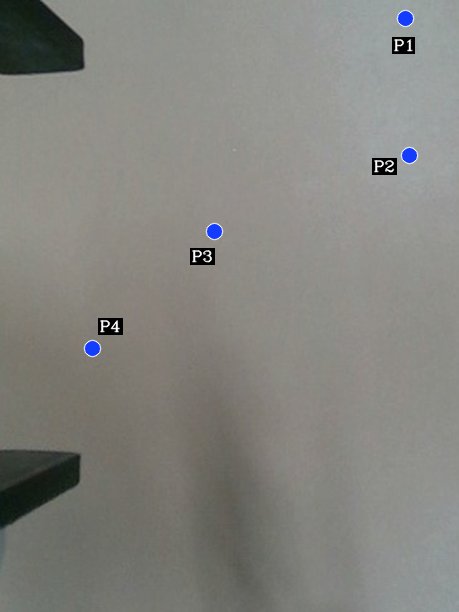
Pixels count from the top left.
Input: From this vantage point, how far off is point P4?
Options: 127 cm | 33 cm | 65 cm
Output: 65 cm
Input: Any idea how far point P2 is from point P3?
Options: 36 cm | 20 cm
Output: 20 cm
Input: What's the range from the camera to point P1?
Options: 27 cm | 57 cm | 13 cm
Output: 57 cm
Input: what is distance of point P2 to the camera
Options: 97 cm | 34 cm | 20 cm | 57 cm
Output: 57 cm
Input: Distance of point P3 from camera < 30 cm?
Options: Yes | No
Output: No
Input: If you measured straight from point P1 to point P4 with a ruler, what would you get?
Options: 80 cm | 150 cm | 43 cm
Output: 43 cm
